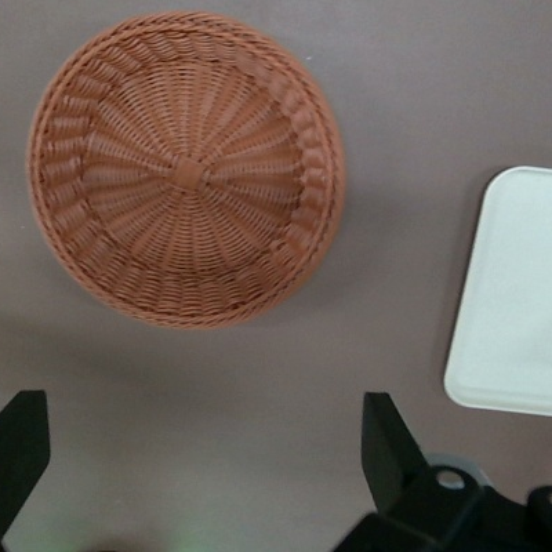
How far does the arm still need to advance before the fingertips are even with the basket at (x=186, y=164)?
0.378 metres
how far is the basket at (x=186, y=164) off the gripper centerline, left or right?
Left: 0.047 metres
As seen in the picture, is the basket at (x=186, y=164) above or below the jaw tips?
Above
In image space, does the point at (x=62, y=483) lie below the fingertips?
Yes
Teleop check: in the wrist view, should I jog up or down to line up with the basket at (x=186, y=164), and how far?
Up: 0.053 metres
